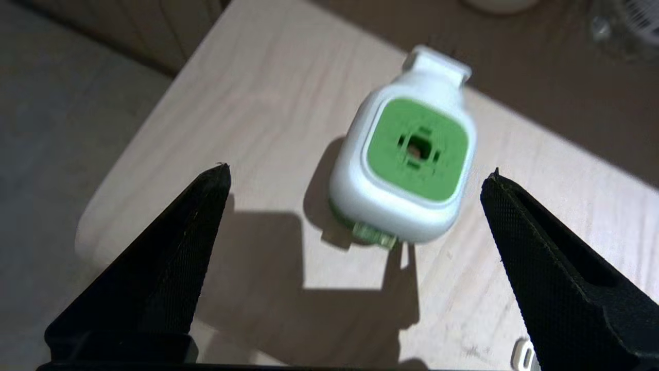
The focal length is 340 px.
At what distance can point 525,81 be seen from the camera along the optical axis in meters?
0.246

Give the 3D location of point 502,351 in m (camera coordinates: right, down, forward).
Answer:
(0.104, 0.097, 0.200)

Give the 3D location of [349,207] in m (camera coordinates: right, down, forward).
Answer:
(0.008, 0.006, 0.124)

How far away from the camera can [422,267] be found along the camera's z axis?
204mm

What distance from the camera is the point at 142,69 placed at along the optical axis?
101.4 cm

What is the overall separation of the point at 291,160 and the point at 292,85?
0.164ft

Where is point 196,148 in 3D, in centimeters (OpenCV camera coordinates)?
(-7.8, -2.4, 19.8)

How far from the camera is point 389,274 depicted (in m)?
0.201

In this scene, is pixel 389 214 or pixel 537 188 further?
pixel 537 188

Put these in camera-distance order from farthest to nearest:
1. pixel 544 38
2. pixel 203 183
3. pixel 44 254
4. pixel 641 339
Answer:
pixel 44 254
pixel 544 38
pixel 203 183
pixel 641 339

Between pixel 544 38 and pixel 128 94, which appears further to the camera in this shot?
pixel 128 94

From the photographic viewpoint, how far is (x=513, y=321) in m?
0.205

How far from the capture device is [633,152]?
0.246 m

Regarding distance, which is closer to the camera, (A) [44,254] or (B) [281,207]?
(B) [281,207]

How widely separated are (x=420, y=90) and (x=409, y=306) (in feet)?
0.419

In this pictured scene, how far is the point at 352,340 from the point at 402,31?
0.209 meters

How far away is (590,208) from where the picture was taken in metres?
0.230

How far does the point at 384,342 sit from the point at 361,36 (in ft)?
0.650

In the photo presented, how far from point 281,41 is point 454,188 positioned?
0.521 ft

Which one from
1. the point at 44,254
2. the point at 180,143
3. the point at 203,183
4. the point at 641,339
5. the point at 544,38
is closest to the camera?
the point at 641,339

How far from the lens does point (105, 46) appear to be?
102.1 cm

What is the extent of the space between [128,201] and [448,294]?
0.632 ft

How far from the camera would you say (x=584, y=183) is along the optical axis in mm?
234
